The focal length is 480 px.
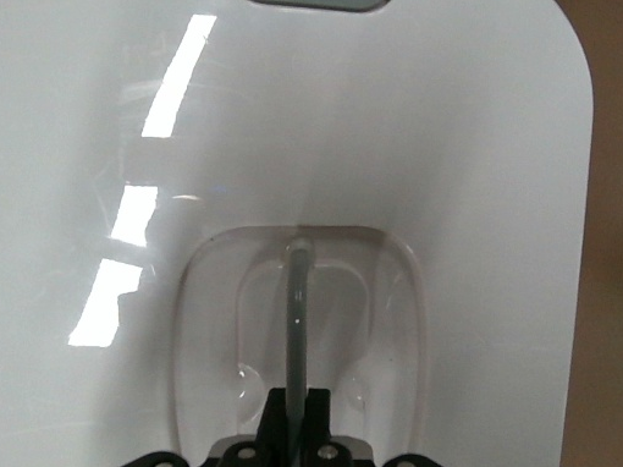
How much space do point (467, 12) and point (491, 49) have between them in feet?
0.053

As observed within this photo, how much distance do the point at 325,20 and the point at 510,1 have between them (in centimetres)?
6.8

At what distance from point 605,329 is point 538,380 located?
1.488ft

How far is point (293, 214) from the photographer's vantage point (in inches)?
7.22

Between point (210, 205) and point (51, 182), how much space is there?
54 millimetres

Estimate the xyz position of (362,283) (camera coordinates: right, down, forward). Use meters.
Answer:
(0.020, 0.020, 0.187)

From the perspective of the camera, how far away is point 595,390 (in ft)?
1.890

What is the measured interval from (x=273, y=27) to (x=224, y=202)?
0.213 ft

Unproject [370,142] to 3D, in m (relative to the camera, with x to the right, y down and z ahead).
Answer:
(0.023, -0.034, 0.179)

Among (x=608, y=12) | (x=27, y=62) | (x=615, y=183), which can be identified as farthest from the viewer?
(x=615, y=183)

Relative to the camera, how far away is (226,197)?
0.179 metres

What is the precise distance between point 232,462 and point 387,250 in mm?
101

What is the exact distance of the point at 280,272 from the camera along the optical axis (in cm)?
18.1

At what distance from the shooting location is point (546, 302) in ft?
0.619

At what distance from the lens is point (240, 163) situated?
6.96 inches

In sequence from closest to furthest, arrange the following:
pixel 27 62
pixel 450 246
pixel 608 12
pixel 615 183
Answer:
pixel 27 62 → pixel 450 246 → pixel 608 12 → pixel 615 183

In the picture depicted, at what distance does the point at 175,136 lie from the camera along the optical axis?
172 millimetres

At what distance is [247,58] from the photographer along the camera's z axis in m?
0.169

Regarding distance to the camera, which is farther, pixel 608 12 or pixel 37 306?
pixel 608 12

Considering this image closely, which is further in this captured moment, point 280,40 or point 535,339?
point 535,339

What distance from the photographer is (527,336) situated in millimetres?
190

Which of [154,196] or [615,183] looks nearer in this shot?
[154,196]

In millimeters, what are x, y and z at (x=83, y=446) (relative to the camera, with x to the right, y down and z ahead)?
(-85, 80, 178)
